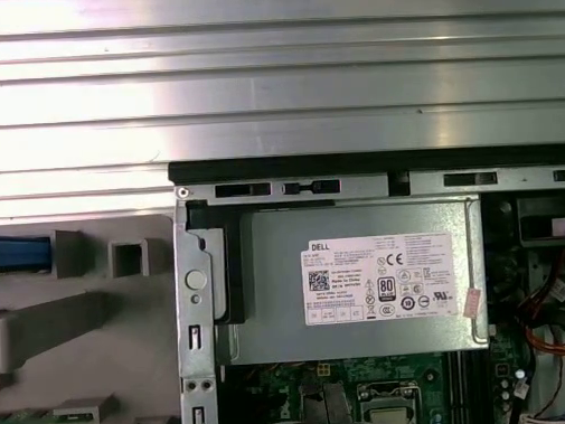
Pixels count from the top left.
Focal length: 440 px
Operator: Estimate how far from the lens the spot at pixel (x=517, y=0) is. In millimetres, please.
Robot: The spot at pixel (x=517, y=0) sits about 395 mm away.
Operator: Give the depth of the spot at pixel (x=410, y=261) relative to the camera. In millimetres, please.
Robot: About 221 mm.
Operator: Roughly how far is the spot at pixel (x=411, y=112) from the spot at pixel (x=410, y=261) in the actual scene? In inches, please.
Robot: roughly 8.2 in
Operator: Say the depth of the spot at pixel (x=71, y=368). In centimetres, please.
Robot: Roughly 36.9 cm.
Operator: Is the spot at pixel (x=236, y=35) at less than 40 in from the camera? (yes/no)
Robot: yes
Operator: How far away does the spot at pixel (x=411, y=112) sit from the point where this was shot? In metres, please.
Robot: 0.389 m, roughly.
